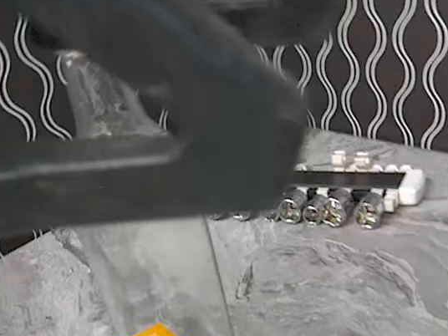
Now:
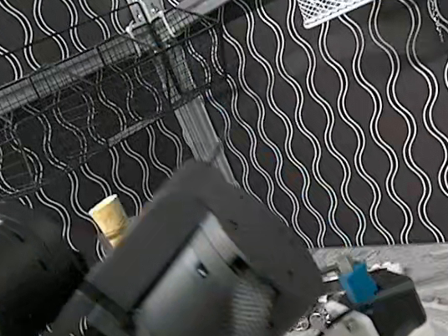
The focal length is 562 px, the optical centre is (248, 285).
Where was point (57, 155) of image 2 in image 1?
out of view
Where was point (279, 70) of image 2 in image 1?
out of view
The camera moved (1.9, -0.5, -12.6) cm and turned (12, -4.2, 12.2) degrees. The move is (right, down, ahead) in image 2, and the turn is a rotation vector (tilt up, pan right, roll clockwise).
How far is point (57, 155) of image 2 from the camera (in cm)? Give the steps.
Same point in image 1: out of view, so can't triangulate
Depth ≈ 83.0 cm
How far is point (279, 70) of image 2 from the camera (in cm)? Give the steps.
Same point in image 1: out of view, so can't triangulate
Depth ≈ 84.5 cm
